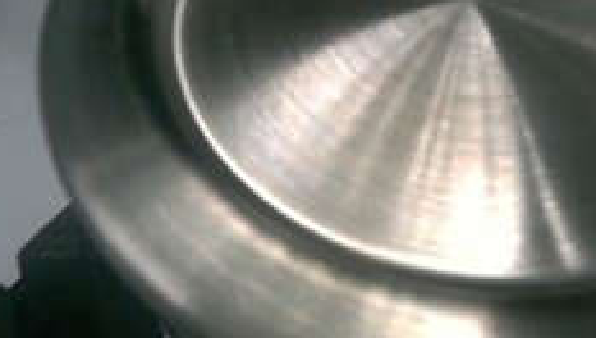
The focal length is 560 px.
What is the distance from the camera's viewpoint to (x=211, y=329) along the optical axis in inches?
2.34

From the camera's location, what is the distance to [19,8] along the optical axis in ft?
0.896

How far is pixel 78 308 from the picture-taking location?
7.2cm

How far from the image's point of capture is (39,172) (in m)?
0.219

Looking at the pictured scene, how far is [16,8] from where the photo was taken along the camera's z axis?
10.76 inches

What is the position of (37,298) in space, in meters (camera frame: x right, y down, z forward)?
(-0.031, 0.015, 0.072)

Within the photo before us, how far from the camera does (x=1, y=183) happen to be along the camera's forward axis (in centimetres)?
21.9

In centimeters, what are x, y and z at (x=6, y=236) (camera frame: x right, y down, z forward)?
(-9.9, 2.3, 20.6)

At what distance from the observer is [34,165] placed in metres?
0.222

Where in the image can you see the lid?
[477,72]

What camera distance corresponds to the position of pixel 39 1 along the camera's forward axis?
275 millimetres
